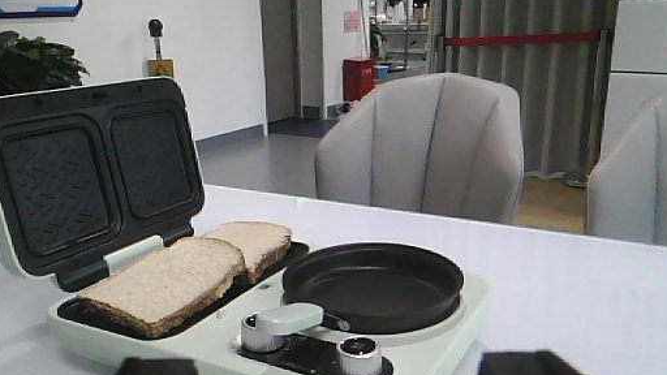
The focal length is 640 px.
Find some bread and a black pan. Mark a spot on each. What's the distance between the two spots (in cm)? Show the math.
Bread: pixel (180, 277), depth ≈ 58.8 cm
Black pan: pixel (379, 287), depth ≈ 61.5 cm
Offset across the image ≈ 18.5 cm
Depth offset = 61.5 - 58.8 = 2.7 cm
Distance = sqrt(offset across the image^2 + depth offset^2) = sqrt(18.5^2 + 2.7^2) = 18.7 cm
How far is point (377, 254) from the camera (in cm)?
65.2
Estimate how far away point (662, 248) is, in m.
0.843
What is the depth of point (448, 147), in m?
1.435
